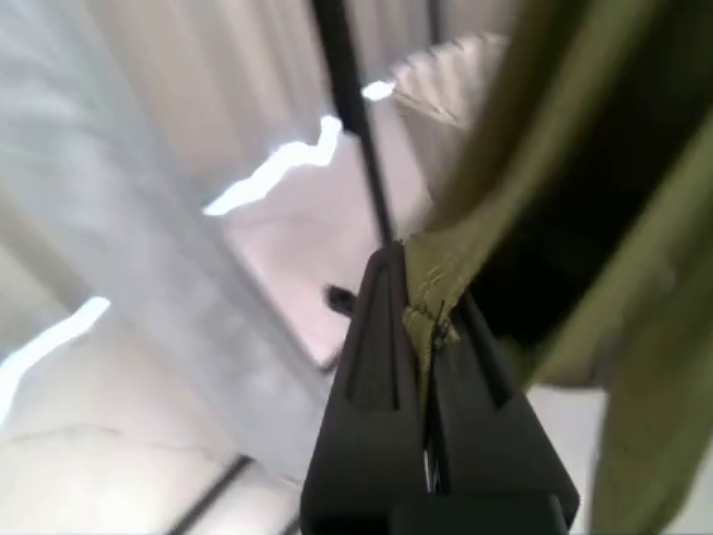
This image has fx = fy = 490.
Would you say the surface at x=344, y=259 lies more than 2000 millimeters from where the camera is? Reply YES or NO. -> NO
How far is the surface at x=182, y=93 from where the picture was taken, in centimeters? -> 112.0 centimeters
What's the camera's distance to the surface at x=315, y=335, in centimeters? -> 95.5 centimeters
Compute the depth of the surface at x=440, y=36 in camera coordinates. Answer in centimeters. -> 143.4 centimeters
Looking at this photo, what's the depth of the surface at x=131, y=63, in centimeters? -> 101.4 centimeters
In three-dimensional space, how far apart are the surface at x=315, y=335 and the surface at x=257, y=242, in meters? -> 0.346 meters
